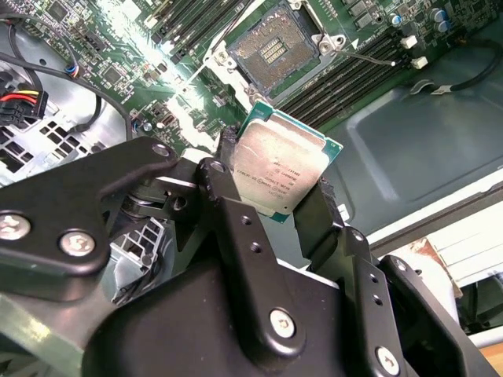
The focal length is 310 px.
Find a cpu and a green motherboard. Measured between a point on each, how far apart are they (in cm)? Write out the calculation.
Cpu: at (284, 157), depth ≈ 14.5 cm
Green motherboard: at (119, 71), depth ≈ 26.8 cm
Difference in the image plane ≈ 15.6 cm
Depth difference = 26.8 - 14.5 = 12.3 cm
Straight-line distance = √(difference in the image plane² + depth difference²) = √(15.6² + 12.3²) = 19.9 cm
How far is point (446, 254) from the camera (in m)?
0.43
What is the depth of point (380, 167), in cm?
22.3
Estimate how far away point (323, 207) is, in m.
0.14
